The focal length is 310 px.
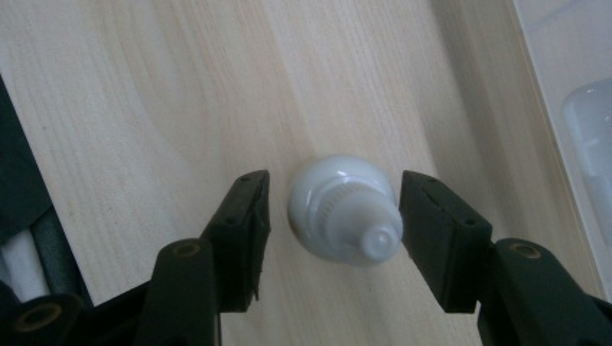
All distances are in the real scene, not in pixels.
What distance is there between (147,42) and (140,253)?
0.289ft

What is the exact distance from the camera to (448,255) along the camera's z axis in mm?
71

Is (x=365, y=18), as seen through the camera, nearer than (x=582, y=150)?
No

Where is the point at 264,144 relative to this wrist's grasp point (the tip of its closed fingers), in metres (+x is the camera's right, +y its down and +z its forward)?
(-0.026, -0.018, 0.021)

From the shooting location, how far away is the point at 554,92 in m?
0.141

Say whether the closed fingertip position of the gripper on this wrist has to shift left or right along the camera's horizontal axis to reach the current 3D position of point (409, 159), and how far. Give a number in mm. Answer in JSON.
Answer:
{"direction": "right", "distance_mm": 37}

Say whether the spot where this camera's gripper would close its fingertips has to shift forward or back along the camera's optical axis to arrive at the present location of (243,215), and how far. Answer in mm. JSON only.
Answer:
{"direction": "back", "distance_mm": 37}

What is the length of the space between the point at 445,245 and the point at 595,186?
0.053 metres

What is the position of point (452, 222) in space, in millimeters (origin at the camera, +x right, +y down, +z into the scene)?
(33, 11, 71)

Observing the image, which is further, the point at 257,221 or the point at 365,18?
the point at 365,18

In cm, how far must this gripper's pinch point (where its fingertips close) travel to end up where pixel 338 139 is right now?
3.2

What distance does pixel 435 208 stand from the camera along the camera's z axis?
7.8cm

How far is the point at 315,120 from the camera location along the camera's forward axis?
13.4 cm

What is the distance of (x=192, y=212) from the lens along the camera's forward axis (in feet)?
0.437

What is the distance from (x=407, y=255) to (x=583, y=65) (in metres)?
0.117

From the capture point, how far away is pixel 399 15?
0.440ft

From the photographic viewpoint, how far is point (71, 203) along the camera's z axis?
12.9 centimetres

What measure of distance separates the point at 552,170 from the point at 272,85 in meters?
0.133

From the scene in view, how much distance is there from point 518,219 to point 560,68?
0.071m

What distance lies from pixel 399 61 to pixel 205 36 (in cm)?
8.2

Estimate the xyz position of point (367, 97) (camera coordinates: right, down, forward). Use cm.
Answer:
(2.7, -3.3, 13.5)

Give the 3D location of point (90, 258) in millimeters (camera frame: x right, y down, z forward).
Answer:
(-90, 36, 130)

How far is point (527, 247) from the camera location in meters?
0.066

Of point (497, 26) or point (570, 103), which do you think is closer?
point (570, 103)

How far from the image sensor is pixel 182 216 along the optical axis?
0.133 metres
